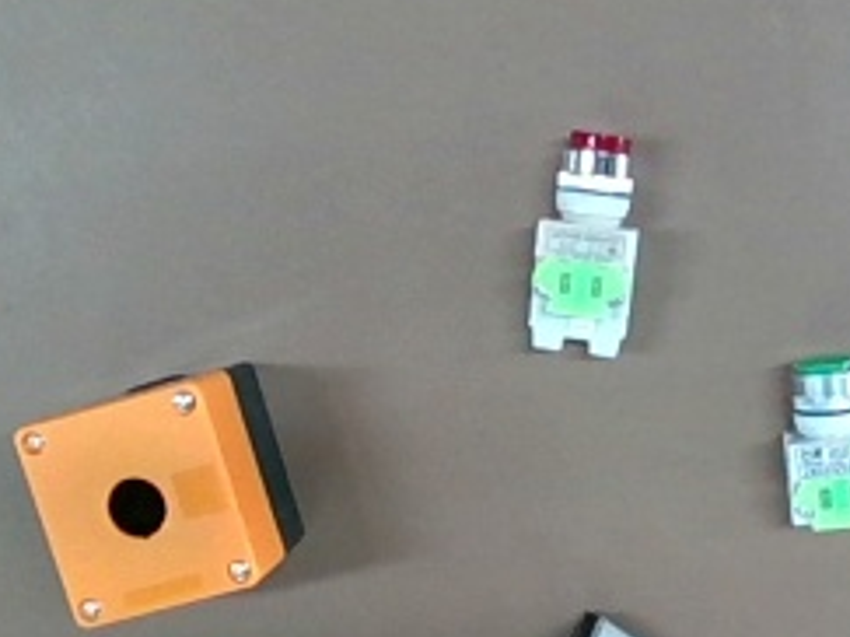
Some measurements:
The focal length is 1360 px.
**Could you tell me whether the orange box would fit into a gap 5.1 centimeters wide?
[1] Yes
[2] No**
[2] No

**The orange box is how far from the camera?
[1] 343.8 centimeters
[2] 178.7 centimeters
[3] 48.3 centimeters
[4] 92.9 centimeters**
[3] 48.3 centimeters

